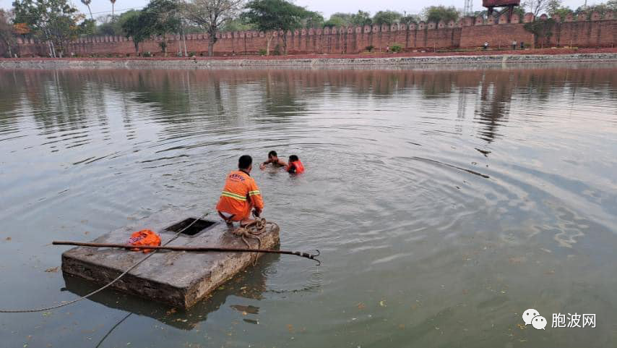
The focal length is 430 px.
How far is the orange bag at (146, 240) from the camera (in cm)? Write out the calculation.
Edges: (128, 241), (161, 241)
Physical size ≈ 40.9 cm
Apparent size = 161 - 128 = 33 px
Depth = focal length × physical size / apparent size = 430 × 40.9 / 33 = 532.9 cm
